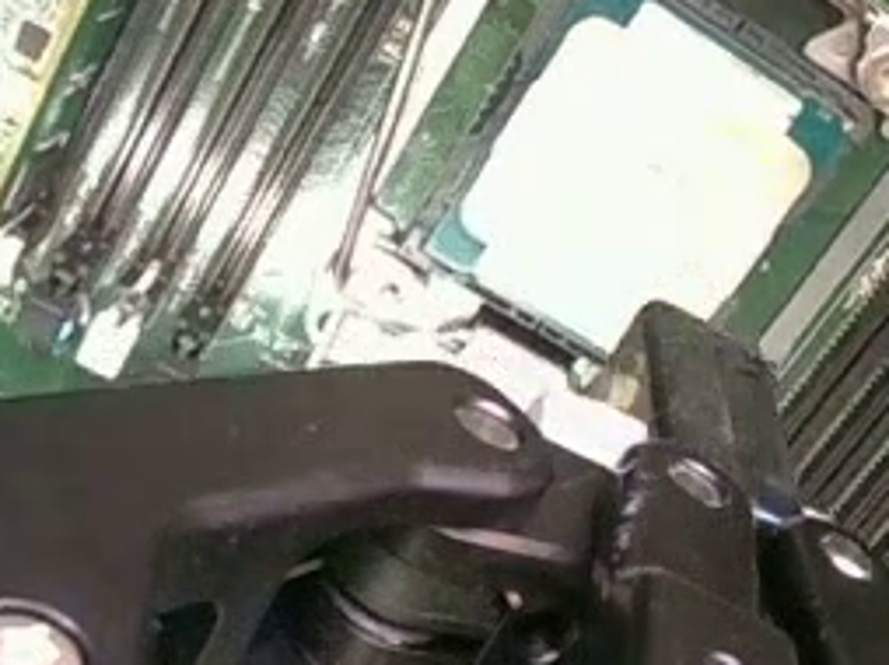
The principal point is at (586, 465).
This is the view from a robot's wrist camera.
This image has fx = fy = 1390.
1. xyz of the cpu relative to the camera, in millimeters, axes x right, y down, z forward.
(9, -46, 212)
